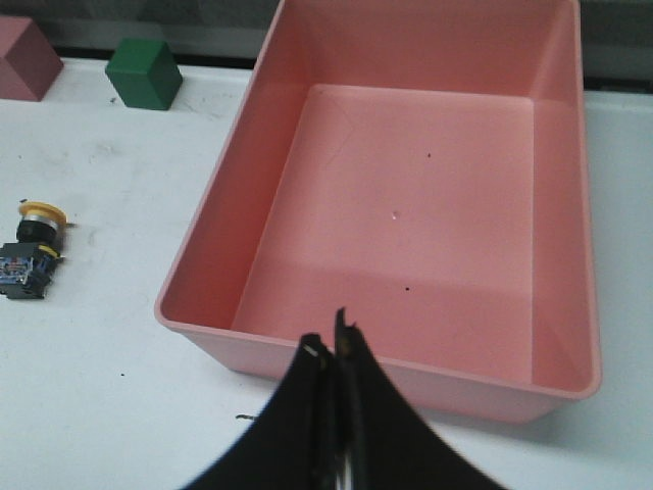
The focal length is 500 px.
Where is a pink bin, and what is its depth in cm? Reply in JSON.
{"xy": [400, 179], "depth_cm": 44.9}
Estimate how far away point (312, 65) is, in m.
0.496
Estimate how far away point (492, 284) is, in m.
0.389
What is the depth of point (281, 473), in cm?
6.4
